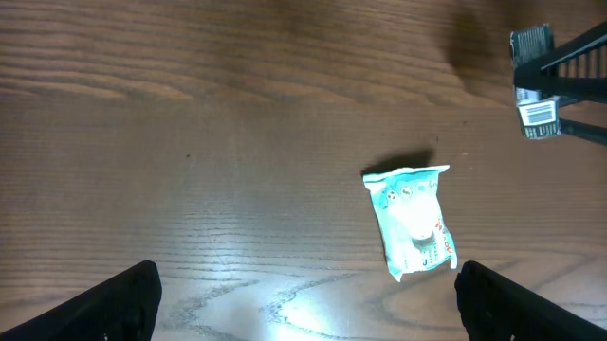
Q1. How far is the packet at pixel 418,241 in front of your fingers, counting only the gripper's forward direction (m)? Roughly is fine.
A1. 0.18 metres from the fingertips.

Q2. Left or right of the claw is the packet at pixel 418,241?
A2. Right, as far as I can tell.

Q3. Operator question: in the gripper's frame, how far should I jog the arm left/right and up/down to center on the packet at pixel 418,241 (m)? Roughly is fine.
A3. Shift 0.12 metres to the right and 0.13 metres down.

